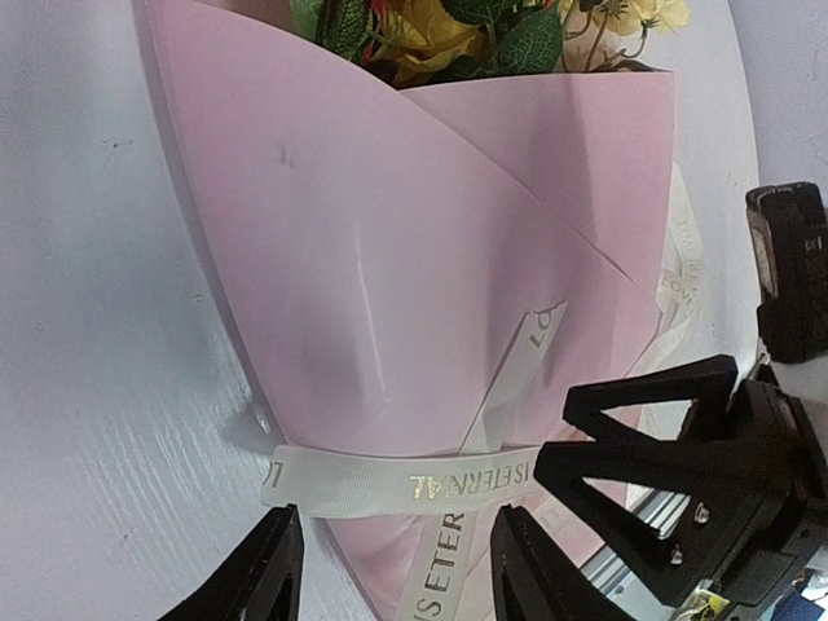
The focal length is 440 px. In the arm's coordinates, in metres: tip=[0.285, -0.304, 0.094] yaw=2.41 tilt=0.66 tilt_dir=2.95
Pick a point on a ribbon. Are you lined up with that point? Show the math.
Ribbon: at (390, 483)
Where the gripper would land if it went straight down: (313, 442)
Gap right in the image ≈ 0.023 m
Gap up in the image ≈ -0.017 m
Image right, in the arm's axes = (cos(yaw), sin(yaw)) = (cos(2.41), sin(2.41)) = (-0.744, 0.668)
Image up, in the arm's axes = (-sin(yaw), cos(yaw)) = (-0.668, -0.744)
Move = gap right × image right + gap up × image up = 0.023 × (-0.744, 0.668) + (-0.017) × (-0.668, -0.744) = (-0.006, 0.028) m
Target = tip + move = (0.285, -0.304) + (-0.006, 0.028) = (0.279, -0.276) m
Distance to move = √((-0.006)² + 0.028²) = 0.029 m
Lined up (within 0.02 m)? 0.029 ≥ 0.02, so no
